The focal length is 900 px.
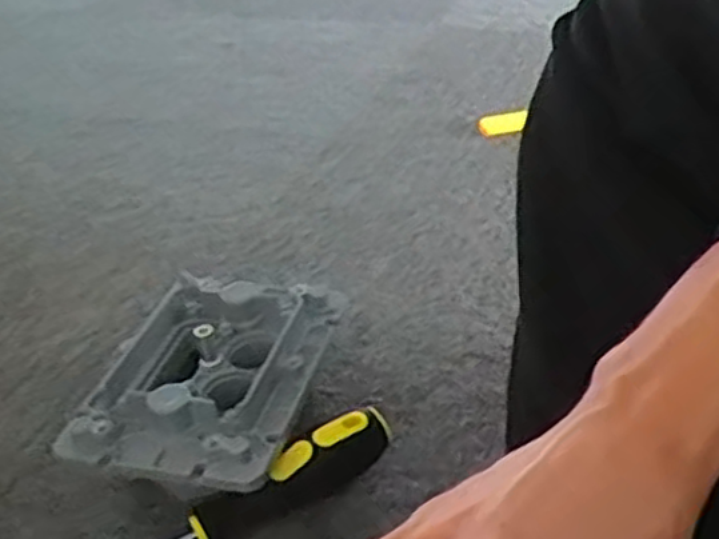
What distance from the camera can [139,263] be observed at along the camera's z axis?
68.4 cm

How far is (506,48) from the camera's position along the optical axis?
97.8 centimetres

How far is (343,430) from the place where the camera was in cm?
45.9

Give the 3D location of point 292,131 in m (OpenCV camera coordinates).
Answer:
(-0.062, -0.129, 0.840)

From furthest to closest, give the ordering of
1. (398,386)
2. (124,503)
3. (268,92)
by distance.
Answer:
(268,92), (398,386), (124,503)

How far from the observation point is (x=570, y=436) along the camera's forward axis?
11.05 inches

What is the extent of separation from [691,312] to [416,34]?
820 millimetres

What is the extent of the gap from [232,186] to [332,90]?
0.195m

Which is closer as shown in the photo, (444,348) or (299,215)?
(444,348)

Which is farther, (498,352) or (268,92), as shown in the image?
(268,92)

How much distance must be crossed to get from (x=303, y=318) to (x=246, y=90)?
1.590 feet

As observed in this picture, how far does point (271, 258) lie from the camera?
2.194 feet

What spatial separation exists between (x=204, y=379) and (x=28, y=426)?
133mm

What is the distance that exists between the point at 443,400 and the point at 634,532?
26.4cm

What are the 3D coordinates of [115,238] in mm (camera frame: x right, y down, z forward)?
(-192, -25, 715)

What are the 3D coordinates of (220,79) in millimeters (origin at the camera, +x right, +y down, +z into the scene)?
(-148, -204, 967)

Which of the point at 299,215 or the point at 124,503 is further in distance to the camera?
the point at 299,215

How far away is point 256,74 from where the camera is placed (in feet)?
3.189

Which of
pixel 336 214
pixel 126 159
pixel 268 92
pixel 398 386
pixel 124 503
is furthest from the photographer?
pixel 268 92

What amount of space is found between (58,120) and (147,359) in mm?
490

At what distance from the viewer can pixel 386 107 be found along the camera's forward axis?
0.878 m

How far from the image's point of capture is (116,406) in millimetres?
473

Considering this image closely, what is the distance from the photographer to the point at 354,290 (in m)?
0.615
